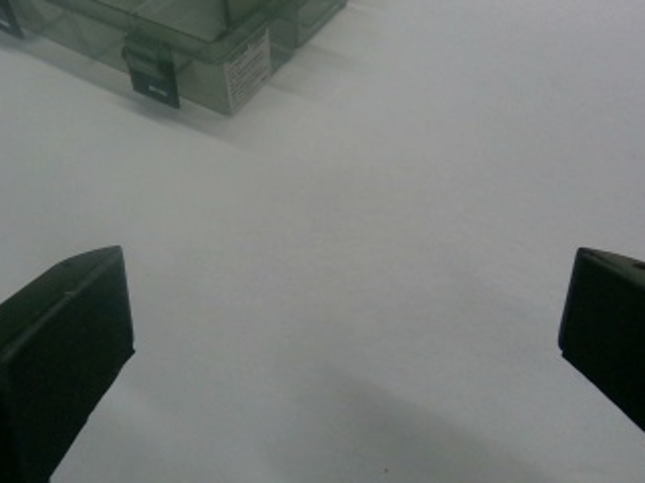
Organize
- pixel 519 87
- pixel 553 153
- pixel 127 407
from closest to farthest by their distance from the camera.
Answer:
1. pixel 127 407
2. pixel 553 153
3. pixel 519 87

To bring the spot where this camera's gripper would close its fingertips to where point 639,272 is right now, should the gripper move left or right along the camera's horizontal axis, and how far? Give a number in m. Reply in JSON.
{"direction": "right", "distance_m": 0.052}

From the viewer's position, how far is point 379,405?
0.467 feet

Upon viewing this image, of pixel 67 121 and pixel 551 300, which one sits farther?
pixel 67 121

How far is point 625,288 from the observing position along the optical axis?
0.077 metres

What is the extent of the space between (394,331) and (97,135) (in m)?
0.164

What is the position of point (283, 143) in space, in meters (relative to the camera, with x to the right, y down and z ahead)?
(-0.019, -0.046, 0.205)

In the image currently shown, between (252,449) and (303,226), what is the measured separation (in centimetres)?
8.6

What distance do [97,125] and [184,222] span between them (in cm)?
7.8

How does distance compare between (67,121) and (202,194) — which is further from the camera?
(67,121)

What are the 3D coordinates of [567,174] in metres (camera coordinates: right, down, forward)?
(0.110, -0.030, 0.201)

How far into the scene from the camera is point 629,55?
10.02 inches

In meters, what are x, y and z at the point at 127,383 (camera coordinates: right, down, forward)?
(-0.065, 0.047, 0.142)

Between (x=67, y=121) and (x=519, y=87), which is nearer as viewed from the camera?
(x=67, y=121)

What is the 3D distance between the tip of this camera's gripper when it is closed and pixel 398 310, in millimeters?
57

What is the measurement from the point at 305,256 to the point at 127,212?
78mm

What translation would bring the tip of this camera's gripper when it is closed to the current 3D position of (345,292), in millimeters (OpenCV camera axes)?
(5, 11, 52)

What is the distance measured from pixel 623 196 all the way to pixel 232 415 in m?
0.185

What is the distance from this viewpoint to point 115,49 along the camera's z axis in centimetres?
21.4

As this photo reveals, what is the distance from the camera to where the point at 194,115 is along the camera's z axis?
0.700ft

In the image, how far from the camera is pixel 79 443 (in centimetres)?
13.2

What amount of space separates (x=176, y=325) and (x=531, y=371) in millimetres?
124

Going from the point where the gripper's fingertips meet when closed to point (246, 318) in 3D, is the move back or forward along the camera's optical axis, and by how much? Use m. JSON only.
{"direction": "forward", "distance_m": 0.044}

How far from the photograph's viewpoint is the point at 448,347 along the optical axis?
154 mm

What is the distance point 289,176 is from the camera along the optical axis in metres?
0.195

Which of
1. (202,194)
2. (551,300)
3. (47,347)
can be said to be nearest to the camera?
(47,347)

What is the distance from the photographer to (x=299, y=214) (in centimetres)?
18.3
